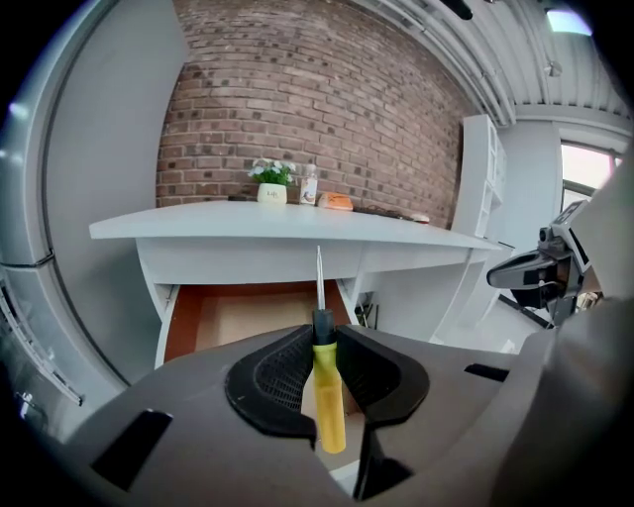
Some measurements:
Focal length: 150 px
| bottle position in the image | (310, 184) |
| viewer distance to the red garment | No red garment in view. |
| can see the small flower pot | Yep. |
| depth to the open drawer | 28 centimeters. |
